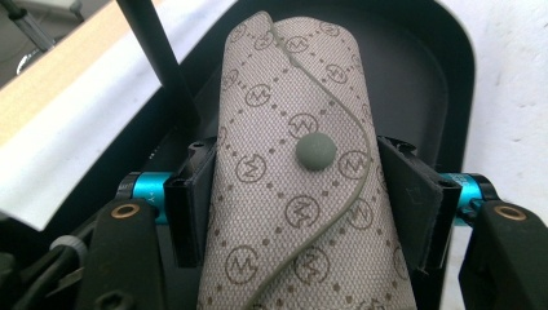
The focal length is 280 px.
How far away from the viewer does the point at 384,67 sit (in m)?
0.192

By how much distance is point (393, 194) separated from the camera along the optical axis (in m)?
0.088

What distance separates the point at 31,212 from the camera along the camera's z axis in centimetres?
15.2

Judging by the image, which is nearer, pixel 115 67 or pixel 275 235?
pixel 275 235

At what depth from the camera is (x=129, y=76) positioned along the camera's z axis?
0.653 ft

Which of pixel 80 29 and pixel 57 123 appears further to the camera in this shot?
pixel 80 29

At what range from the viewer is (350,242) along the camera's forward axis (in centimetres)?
6.9

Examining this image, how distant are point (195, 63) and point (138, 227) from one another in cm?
13.0

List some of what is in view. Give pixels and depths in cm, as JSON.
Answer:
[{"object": "beige monogram pouch", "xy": [290, 213], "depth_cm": 7.1}, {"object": "tray", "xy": [414, 83], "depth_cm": 18.5}]

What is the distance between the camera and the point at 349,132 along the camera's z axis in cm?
8.3

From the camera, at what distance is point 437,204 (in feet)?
0.227

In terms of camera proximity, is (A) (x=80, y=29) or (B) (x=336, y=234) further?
(A) (x=80, y=29)

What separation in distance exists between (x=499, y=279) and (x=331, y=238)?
34mm

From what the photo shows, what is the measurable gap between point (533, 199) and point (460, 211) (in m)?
0.108

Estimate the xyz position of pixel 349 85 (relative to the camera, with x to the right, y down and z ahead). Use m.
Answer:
(0.026, -0.024, 0.095)

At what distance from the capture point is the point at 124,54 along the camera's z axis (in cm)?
21.0

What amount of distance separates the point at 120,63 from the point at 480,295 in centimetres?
23.6

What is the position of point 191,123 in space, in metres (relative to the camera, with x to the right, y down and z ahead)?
(-0.049, -0.019, 0.167)
